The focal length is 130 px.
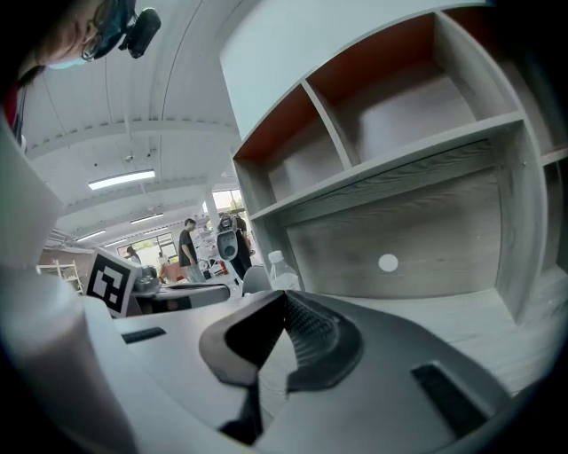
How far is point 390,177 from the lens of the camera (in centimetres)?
23.2

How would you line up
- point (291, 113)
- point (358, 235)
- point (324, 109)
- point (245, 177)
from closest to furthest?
point (324, 109) → point (291, 113) → point (358, 235) → point (245, 177)

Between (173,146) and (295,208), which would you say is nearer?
(295,208)

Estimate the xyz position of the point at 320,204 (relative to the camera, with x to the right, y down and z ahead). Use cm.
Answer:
(9.8, -6.1, 36.2)

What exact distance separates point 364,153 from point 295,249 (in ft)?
1.19

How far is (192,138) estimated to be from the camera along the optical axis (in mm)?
1787

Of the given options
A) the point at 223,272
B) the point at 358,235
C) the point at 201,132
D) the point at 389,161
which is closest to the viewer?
the point at 389,161

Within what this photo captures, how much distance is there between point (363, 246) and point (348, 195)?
0.445 ft

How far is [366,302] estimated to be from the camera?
32.0 cm

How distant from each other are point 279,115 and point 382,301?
1.792ft

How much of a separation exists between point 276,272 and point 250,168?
13.71 inches

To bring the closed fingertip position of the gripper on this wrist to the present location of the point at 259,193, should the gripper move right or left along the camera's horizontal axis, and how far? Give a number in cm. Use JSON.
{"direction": "left", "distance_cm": 7.9}

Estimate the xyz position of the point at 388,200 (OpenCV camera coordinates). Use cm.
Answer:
(22.8, -5.7, 25.3)

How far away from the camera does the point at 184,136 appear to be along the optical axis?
5.377 feet

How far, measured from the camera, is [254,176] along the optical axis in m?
0.44

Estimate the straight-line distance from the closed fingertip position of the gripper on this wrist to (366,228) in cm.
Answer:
28.8

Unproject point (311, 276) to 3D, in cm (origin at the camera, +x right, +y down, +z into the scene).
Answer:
(9.6, 18.0, 46.3)

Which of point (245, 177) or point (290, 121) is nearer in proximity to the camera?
point (290, 121)

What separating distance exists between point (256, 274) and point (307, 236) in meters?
0.47

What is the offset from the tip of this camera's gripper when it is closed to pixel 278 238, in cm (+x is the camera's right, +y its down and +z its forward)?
(-1.7, -1.0, 35.0)

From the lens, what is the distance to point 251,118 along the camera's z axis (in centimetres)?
45.8

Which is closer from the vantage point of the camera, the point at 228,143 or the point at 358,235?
the point at 358,235

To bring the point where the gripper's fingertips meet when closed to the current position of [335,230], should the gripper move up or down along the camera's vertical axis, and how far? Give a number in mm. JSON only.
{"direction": "up", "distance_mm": 43}

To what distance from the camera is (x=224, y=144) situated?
2.34 metres

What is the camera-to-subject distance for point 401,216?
0.24 meters

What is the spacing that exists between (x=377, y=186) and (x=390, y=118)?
0.499 feet

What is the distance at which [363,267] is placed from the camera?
328mm
